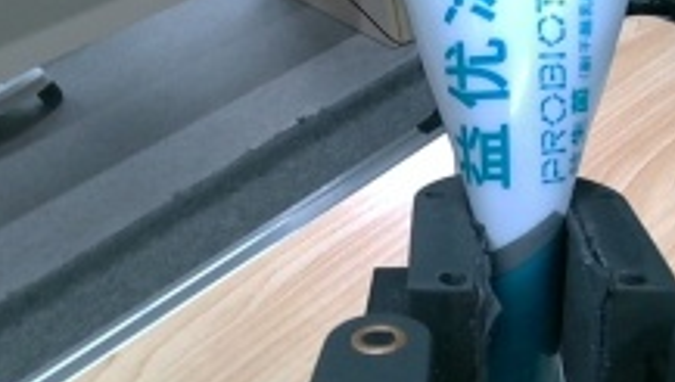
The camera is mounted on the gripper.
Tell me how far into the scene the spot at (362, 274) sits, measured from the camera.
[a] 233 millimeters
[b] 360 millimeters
[b] 360 millimeters
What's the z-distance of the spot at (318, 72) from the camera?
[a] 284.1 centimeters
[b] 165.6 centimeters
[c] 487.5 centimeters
[b] 165.6 centimeters
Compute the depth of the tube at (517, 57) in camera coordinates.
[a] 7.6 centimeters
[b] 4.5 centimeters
[a] 7.6 centimeters
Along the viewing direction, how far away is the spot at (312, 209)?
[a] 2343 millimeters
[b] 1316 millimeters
[b] 1316 millimeters
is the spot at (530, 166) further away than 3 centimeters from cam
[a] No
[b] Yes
[b] Yes
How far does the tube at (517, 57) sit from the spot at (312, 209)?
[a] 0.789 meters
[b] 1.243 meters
[b] 1.243 meters
